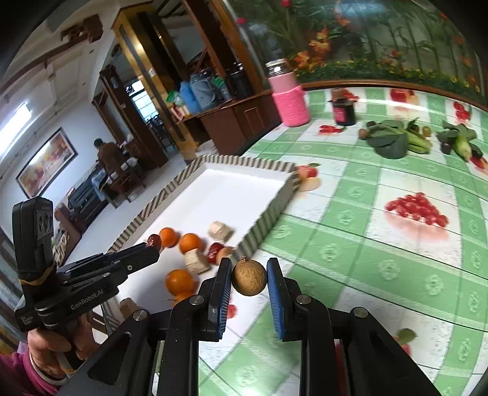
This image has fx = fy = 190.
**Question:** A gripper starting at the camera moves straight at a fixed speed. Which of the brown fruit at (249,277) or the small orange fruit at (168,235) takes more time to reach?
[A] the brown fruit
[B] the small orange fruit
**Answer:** B

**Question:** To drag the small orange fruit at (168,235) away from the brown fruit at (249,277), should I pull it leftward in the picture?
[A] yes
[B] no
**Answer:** A

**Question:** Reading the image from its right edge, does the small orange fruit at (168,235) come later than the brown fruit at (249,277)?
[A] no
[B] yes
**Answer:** B

